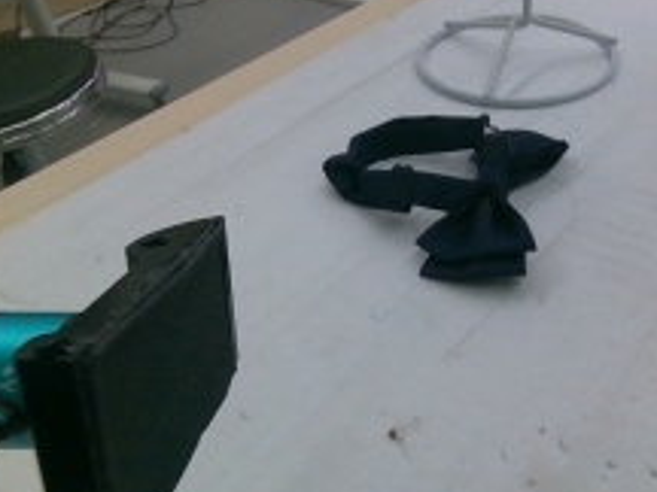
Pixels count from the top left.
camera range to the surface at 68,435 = 2.7 inches
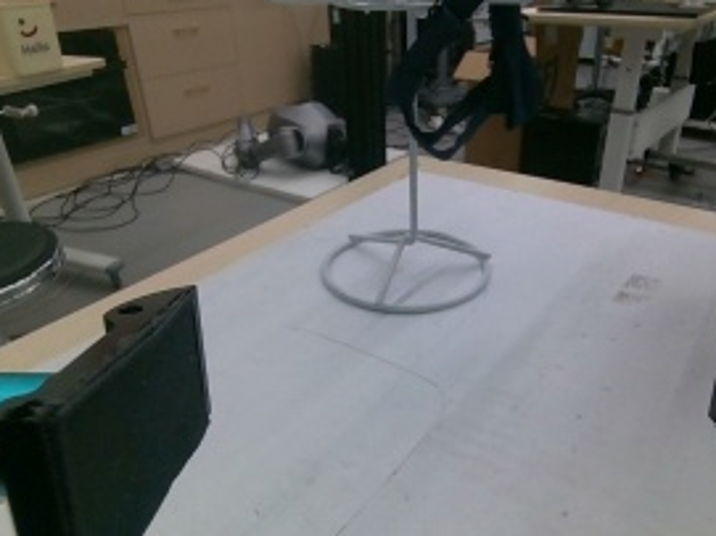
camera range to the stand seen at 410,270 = 18.6 inches
